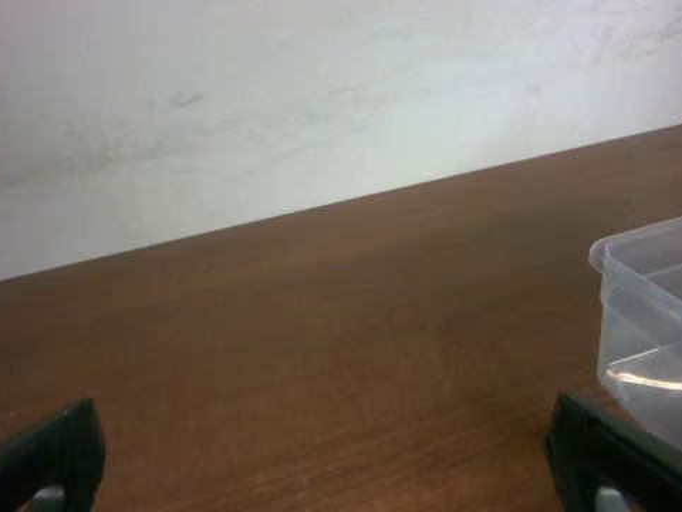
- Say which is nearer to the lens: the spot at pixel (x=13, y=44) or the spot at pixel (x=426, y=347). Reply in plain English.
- It looks like the spot at pixel (x=426, y=347) is nearer.
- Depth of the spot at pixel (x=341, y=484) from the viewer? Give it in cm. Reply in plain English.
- Looks like 27.3 centimeters.
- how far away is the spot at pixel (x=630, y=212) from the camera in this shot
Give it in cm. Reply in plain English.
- Close to 49.3 centimeters.
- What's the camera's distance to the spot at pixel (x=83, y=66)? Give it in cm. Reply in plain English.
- Estimated at 50.5 centimeters.
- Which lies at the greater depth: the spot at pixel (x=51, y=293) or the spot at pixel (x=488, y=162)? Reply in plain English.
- the spot at pixel (x=488, y=162)
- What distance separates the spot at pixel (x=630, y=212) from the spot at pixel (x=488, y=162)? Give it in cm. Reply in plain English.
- Somewhere around 21.2 centimeters.
